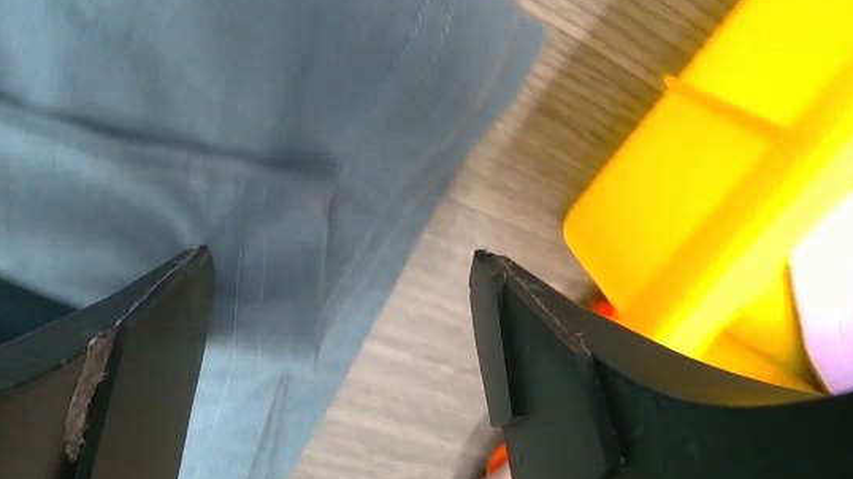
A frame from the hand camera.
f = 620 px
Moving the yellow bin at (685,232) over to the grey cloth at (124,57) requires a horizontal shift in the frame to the left.
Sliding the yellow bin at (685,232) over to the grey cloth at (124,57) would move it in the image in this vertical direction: up.
